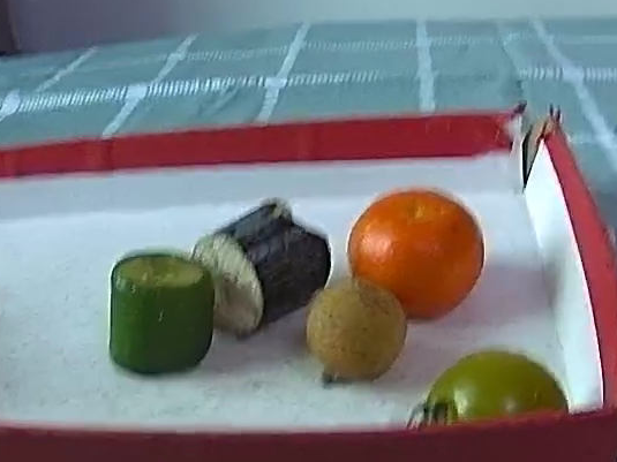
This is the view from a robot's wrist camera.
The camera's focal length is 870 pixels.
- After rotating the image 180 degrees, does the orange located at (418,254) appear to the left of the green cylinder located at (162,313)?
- Yes.
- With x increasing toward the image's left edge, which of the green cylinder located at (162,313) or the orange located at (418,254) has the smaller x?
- The orange.
